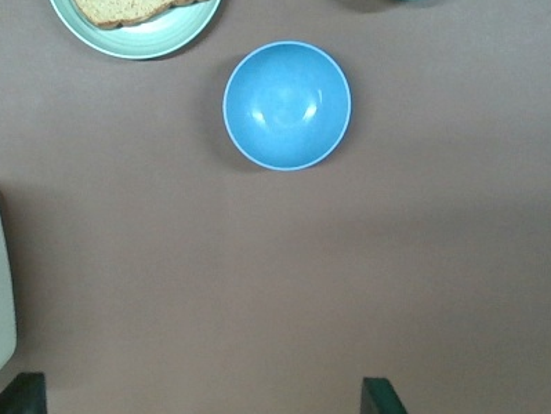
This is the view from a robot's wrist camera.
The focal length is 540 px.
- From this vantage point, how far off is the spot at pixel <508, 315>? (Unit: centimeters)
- That's 69.1 cm.
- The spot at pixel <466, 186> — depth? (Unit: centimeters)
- Its depth is about 65.3 cm.
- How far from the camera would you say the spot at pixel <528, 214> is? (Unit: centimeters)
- Around 66.4 cm.
